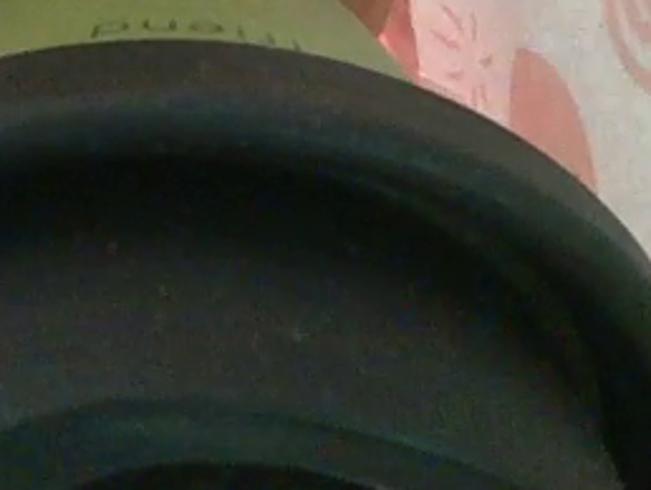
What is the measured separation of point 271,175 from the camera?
0.07 meters

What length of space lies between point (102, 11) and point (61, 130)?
1.13 inches

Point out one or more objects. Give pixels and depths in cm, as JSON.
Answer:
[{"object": "cup", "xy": [129, 236], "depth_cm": 6.1}]

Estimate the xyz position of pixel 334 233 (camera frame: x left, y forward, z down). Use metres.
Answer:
(0.000, 0.065, -0.001)

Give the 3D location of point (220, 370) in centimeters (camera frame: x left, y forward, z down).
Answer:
(0.6, 5.5, 0.7)

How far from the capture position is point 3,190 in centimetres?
6.3

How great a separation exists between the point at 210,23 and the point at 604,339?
3.8cm

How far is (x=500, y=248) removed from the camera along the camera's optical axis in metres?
0.07

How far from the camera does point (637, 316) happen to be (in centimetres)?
7.3

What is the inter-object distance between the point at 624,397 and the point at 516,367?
16mm

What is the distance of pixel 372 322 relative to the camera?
61 millimetres

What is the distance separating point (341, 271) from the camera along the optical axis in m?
0.06

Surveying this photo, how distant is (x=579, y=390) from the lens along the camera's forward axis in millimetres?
77

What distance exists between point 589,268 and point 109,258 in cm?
3.2

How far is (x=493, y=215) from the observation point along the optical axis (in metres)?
0.07
